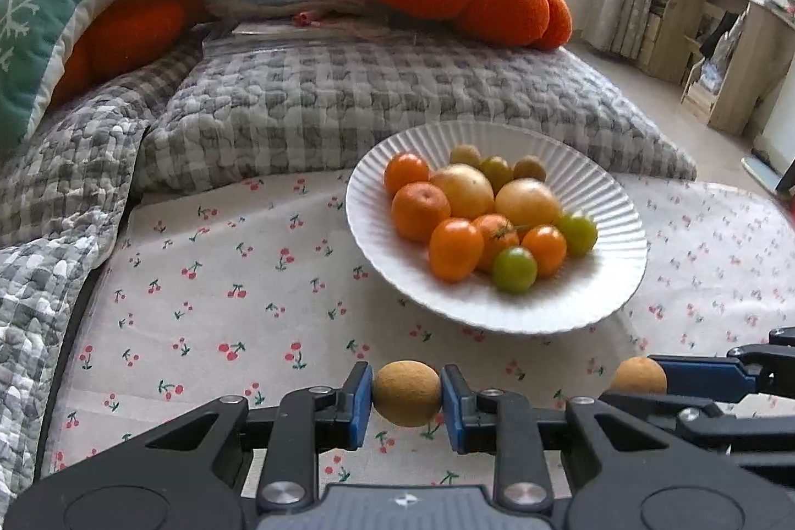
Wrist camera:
1. Pulling the cherry-print cloth at (245, 288) toward the side edge of the photo it's closest to: left or right?
Left
2. Sorting the larger orange fruit at (418, 209) and the smaller tan round fruit at (406, 388) by pixel row counted from the top, largest first, which ends up first in the list: the smaller tan round fruit at (406, 388) or the larger orange fruit at (418, 209)?
The smaller tan round fruit
3. Would the white ribbed plate at (593, 286) get closer to the centre if the camera's view shifted left?
No
